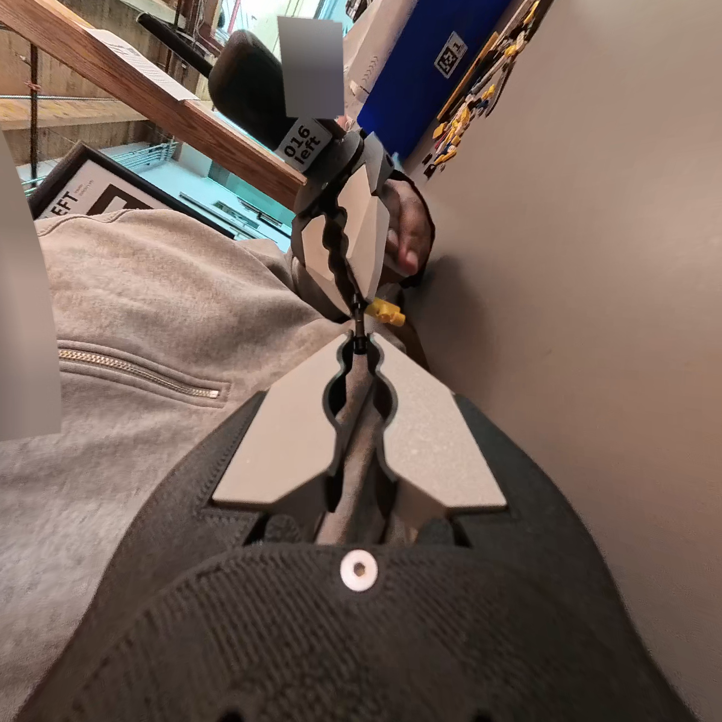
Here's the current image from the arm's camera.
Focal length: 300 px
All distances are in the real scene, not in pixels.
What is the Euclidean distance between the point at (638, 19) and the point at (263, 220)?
Approximately 544.6 cm.
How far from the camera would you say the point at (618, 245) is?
That's 14.3 cm.
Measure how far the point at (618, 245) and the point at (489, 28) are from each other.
About 49.6 cm apart.
